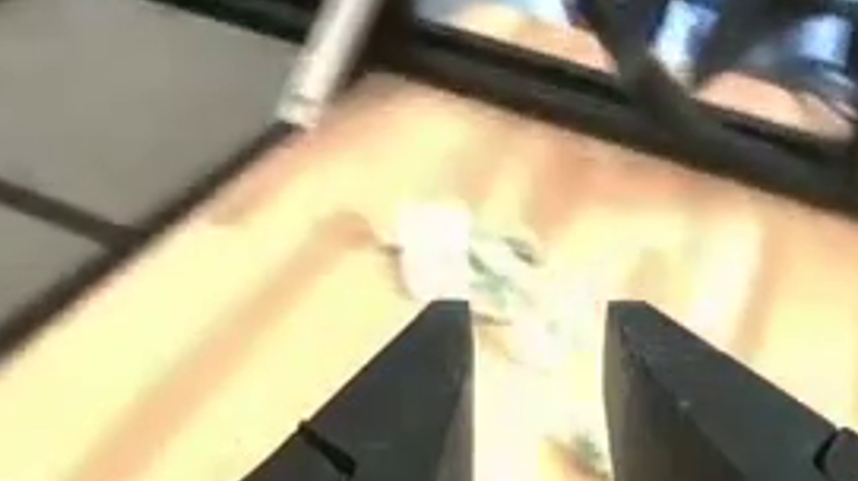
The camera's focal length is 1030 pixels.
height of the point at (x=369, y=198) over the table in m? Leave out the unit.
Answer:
0.000
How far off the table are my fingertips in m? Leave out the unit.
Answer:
0.261
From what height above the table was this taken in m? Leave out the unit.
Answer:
0.330
